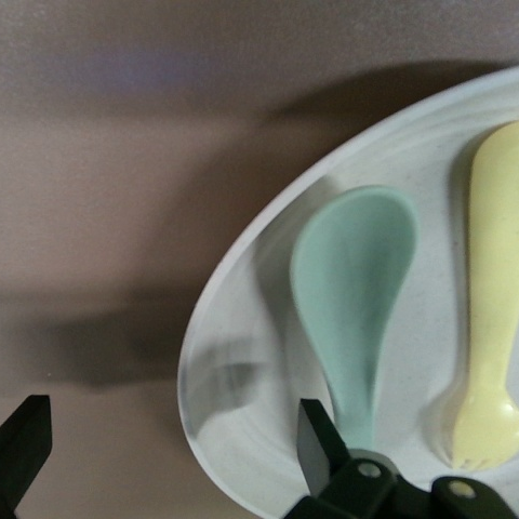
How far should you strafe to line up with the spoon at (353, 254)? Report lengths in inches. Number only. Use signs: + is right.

2.2

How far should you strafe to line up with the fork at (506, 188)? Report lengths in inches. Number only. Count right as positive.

4.0

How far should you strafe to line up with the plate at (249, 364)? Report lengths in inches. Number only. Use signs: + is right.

1.1

